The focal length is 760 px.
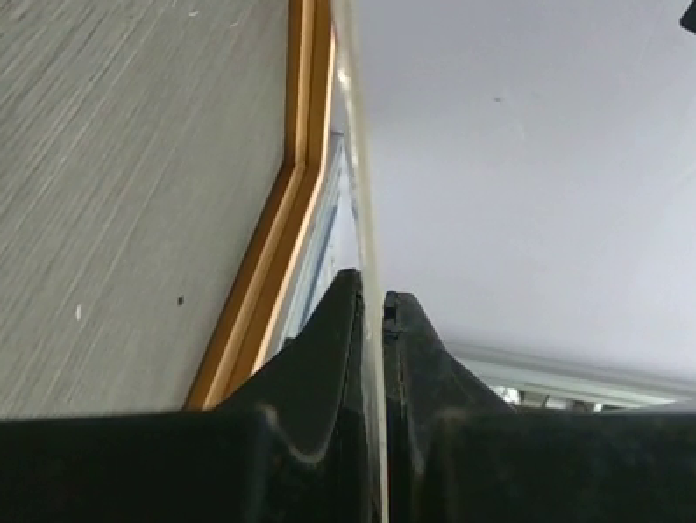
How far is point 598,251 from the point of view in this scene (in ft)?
2.409

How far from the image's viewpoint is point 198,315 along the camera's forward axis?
0.986 ft

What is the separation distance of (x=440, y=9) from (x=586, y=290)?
1.147ft

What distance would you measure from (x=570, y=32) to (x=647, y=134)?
0.122 metres

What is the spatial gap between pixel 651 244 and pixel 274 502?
73.8cm

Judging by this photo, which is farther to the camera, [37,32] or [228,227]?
[228,227]

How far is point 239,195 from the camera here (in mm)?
330

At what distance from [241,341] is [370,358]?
24.8 cm

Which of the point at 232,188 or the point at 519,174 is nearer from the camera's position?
the point at 232,188

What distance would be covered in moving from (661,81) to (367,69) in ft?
0.793

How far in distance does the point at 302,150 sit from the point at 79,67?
27.4 cm

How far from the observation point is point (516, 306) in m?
0.812

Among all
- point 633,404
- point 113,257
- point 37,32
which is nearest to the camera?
point 37,32

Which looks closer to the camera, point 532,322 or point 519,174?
point 519,174

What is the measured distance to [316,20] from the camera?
38.9cm

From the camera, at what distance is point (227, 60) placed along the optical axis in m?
0.269

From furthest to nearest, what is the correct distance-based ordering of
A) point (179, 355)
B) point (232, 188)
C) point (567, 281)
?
point (567, 281) > point (232, 188) > point (179, 355)

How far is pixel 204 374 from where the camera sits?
12.29 inches

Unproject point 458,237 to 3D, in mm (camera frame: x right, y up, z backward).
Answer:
(112, 25, -753)

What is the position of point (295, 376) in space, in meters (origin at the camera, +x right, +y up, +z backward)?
(-0.006, -0.014, -0.095)

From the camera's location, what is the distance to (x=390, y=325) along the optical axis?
115 mm

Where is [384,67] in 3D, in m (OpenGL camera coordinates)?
(0.032, 0.163, -0.625)

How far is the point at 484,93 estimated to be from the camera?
625 millimetres
